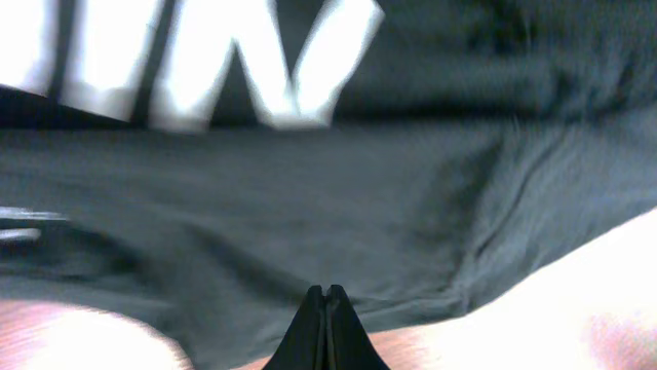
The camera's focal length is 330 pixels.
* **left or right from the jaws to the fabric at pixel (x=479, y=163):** right
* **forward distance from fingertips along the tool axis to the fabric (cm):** 9.6
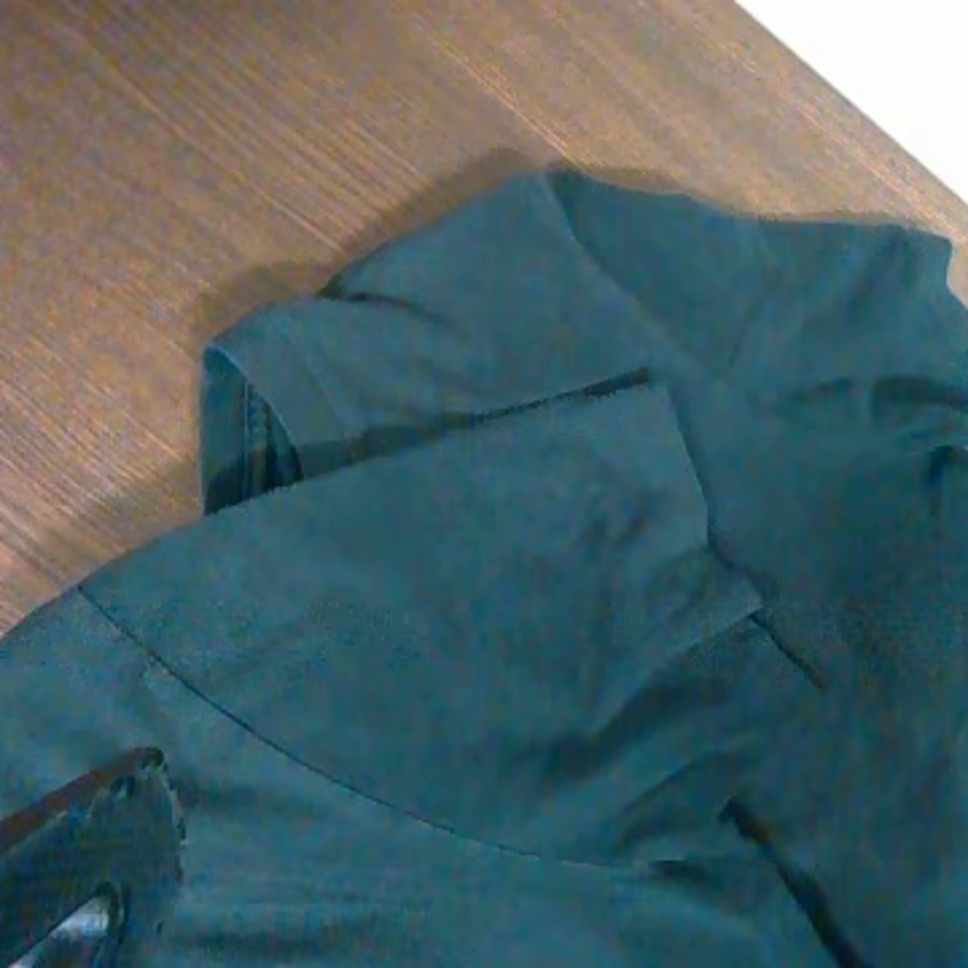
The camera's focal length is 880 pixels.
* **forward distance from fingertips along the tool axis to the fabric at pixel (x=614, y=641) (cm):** 21.5
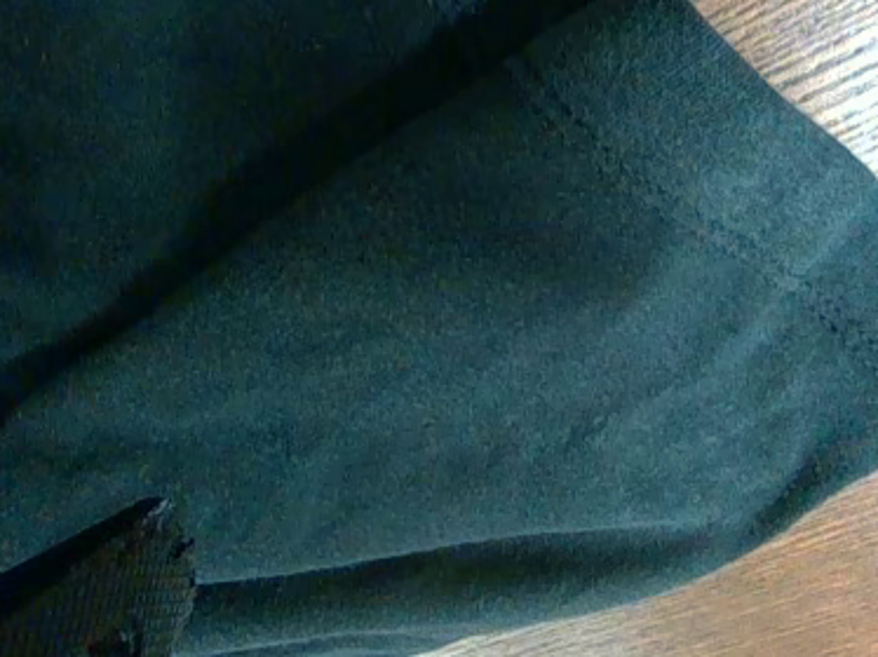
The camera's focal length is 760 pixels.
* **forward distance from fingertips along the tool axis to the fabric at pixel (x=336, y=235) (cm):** 5.0
